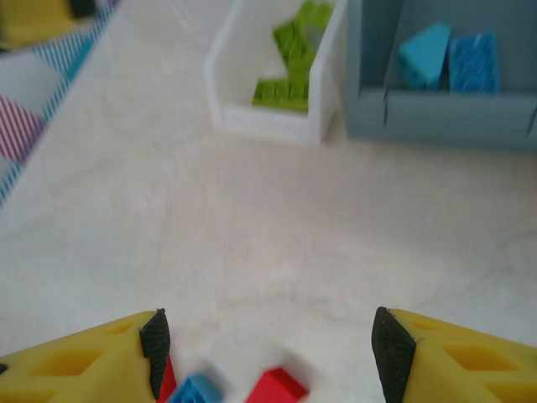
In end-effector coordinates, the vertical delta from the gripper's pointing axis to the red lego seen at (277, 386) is fifteen centimetres down.
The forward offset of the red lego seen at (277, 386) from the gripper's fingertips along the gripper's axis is eight centimetres.
